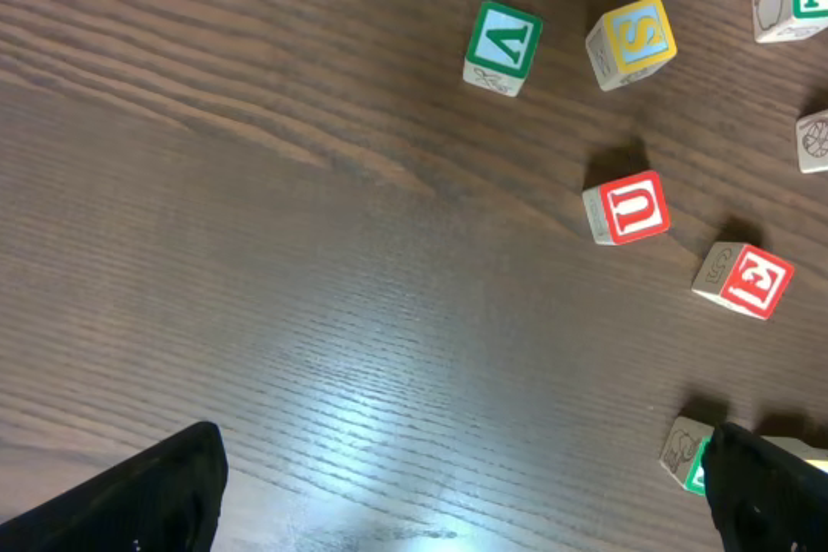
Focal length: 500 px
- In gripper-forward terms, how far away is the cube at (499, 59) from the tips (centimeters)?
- about 18 cm
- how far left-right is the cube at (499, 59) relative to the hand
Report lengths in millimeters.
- 18 mm to the right
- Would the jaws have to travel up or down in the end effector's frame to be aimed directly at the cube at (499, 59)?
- up
